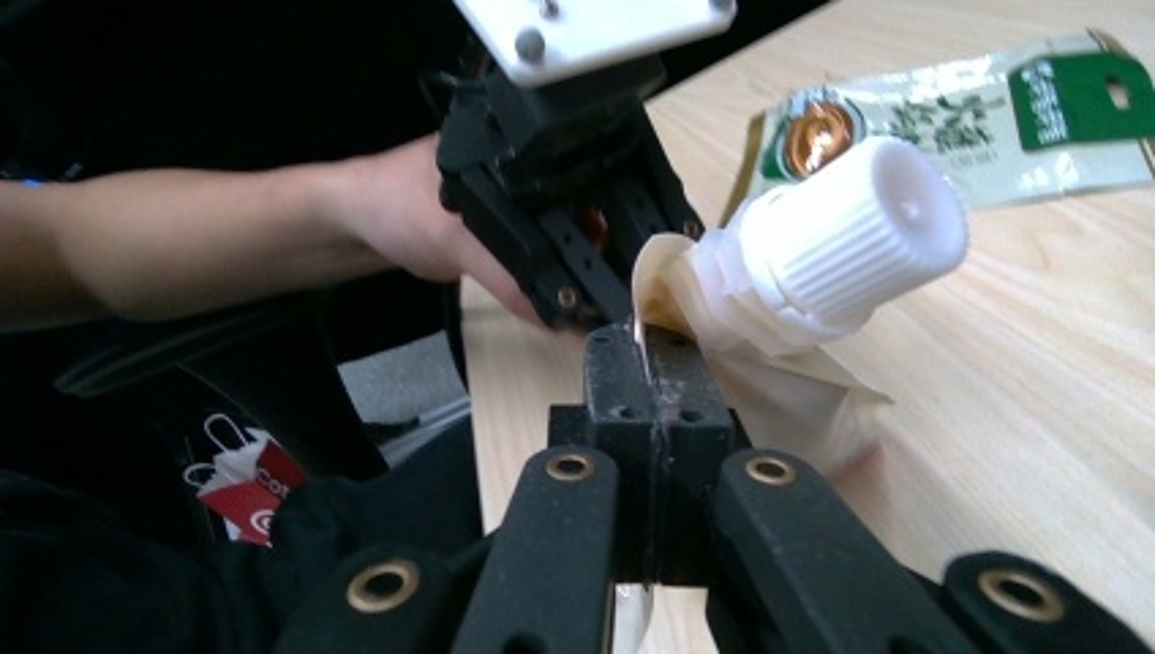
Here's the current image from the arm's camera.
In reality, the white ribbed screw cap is 1.1 inches wide.
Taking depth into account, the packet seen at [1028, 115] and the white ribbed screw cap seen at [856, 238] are 10.6 inches apart.
